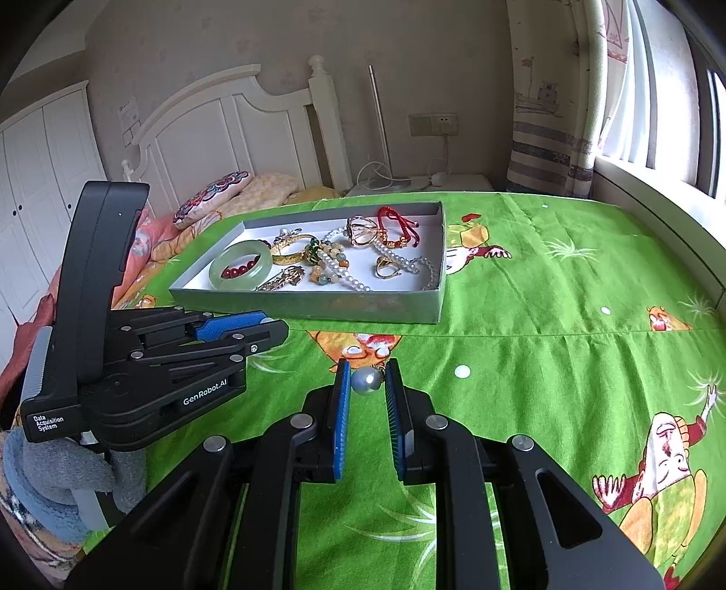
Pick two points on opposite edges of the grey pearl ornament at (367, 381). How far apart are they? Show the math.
Actual size ≈ 1.3 cm
Edges: (367, 366), (367, 395)
Apparent size = 395 - 366 = 29 px
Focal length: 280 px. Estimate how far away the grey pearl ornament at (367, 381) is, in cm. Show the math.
Depth = focal length · actual size / apparent size = 280 · 1.3 / 29 = 12.6 cm
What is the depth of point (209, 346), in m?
0.129
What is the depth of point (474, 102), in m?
0.764
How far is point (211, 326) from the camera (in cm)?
16.8
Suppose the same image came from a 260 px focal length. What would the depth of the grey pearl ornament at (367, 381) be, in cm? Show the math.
Depth = focal length · actual size / apparent size = 260 · 1.3 / 29 = 11.7 cm
